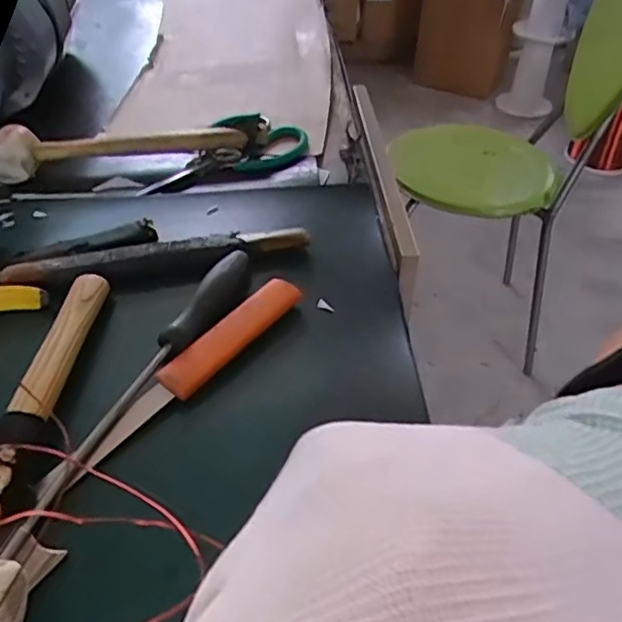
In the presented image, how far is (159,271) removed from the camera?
1.572 feet

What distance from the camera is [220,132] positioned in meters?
0.62

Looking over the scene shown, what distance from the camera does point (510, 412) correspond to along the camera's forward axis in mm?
1464

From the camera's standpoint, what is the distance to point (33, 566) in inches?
12.03

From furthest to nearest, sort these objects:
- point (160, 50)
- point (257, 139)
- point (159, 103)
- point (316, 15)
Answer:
point (316, 15), point (160, 50), point (159, 103), point (257, 139)

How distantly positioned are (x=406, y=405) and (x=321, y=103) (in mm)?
449

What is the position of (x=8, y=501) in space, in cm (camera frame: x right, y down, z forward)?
(-15.6, 9.8, 31.7)

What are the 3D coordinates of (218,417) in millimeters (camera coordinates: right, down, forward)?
(-60, 69, 399)

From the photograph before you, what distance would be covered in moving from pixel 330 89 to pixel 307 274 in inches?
14.98

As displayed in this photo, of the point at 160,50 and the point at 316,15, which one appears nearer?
the point at 160,50

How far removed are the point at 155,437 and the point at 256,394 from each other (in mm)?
71

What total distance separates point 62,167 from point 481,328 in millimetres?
1207

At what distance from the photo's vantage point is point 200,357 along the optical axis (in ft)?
1.30

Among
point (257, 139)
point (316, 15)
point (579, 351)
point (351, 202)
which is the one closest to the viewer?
point (351, 202)

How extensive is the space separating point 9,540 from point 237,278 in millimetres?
228

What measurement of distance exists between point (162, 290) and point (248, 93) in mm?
393

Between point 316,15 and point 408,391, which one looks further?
point 316,15

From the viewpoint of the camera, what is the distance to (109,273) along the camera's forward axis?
0.47m

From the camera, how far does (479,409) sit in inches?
56.77

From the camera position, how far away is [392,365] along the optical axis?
43.1cm

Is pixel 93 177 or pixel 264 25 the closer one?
pixel 93 177

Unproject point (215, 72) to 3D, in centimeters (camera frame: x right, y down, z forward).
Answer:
(-12.7, -31.7, 82.2)

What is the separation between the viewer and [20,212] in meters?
0.56
